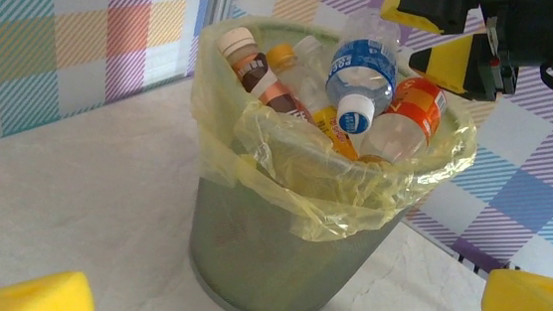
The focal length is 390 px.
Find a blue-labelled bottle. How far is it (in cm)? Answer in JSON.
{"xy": [361, 80], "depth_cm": 33.6}
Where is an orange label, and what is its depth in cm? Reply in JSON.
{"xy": [419, 100], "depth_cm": 37.2}
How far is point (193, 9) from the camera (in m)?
0.781
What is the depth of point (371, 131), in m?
0.373
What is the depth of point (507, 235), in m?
0.687
